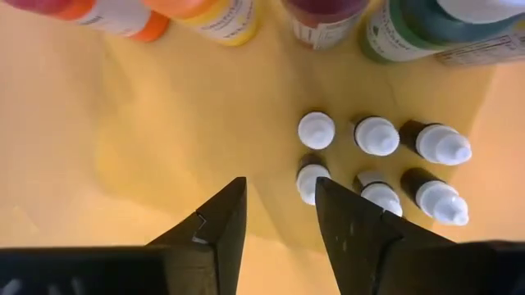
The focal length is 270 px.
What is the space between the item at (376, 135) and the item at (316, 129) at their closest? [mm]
12 mm
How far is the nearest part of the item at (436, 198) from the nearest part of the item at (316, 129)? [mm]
54 mm
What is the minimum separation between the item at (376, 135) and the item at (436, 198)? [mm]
31 mm
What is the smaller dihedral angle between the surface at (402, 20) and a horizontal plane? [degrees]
85 deg
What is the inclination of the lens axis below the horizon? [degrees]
75 deg
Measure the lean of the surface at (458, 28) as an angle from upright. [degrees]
18 deg
